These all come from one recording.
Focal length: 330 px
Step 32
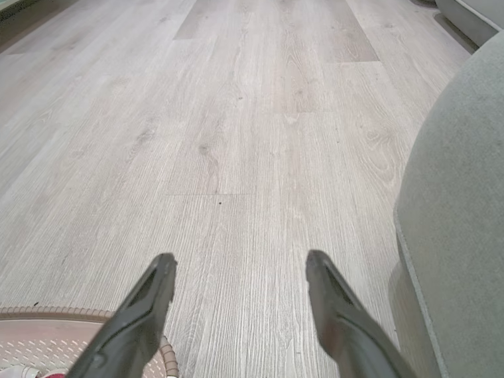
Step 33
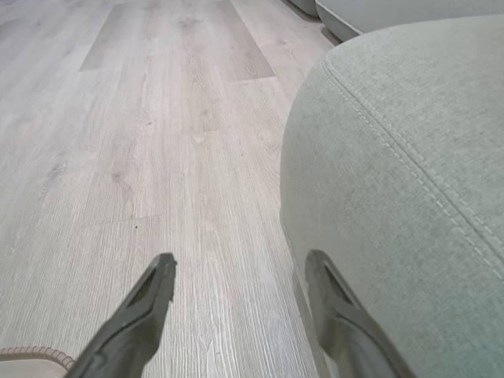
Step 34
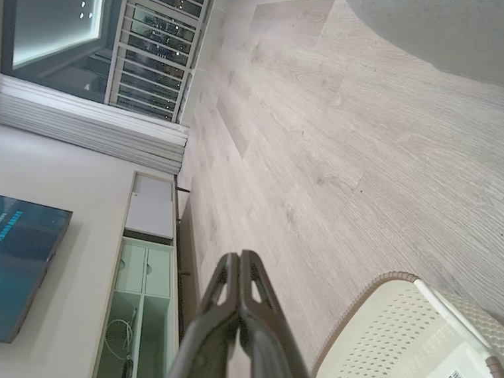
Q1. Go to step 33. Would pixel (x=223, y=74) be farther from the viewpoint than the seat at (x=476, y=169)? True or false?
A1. True.

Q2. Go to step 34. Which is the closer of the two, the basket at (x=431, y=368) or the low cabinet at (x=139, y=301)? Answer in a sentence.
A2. The basket is closer.

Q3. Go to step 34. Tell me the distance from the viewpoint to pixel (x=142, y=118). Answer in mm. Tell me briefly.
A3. Roughly 4162 mm.

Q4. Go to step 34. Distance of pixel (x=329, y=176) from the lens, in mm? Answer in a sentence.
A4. That's 960 mm.

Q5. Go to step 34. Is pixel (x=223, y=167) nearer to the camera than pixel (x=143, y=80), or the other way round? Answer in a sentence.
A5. Pretty sure it's pixel (x=223, y=167).

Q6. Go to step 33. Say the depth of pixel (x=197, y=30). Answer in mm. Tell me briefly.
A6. About 1703 mm from the camera.

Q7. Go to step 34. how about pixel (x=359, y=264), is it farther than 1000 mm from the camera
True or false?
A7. False.

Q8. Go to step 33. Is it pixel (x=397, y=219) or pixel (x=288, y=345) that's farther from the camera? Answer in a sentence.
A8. I'd go with pixel (x=288, y=345).

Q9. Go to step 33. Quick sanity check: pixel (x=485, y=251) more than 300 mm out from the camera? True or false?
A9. False.

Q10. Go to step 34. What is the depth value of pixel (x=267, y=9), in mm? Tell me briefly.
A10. About 2056 mm from the camera.

